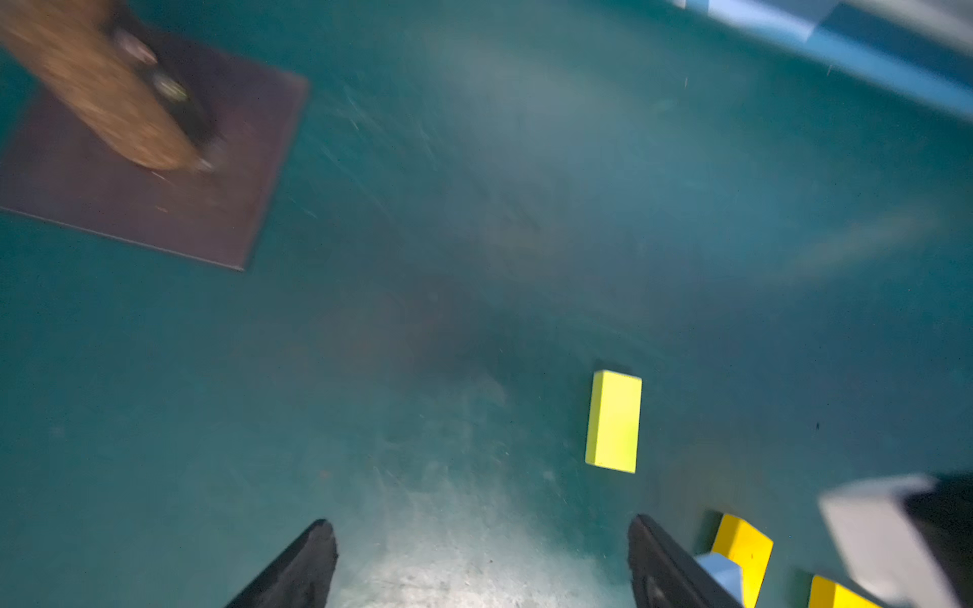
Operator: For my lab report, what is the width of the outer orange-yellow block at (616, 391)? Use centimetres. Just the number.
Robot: 3.2
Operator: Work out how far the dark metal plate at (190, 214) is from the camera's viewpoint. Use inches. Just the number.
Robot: 8.4
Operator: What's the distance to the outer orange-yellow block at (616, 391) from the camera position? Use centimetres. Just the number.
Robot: 22.8
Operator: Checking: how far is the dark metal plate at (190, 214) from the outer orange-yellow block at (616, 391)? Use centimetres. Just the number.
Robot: 29.2
